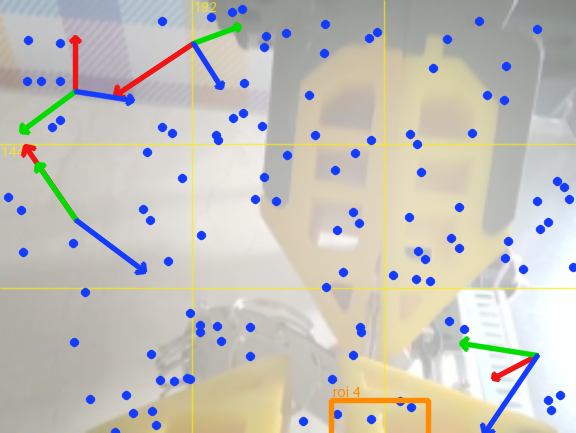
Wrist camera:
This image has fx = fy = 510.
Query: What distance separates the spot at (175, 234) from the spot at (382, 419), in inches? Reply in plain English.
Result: Somewhere around 19.3 inches.
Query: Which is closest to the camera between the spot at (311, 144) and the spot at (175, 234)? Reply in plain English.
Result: The spot at (311, 144), I think.
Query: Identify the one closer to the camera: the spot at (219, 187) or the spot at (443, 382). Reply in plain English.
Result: The spot at (443, 382).
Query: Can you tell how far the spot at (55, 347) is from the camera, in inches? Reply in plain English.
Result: Roughly 17.7 inches from the viewpoint.
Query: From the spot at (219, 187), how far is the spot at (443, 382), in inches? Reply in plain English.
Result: The distance is about 12.5 inches.
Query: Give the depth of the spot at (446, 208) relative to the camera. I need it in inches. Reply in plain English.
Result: 3.9 inches from the camera.
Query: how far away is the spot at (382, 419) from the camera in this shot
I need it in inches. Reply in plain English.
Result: It's about 2.7 inches away.
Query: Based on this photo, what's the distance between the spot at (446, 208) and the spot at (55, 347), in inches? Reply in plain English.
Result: The distance is about 17.0 inches.
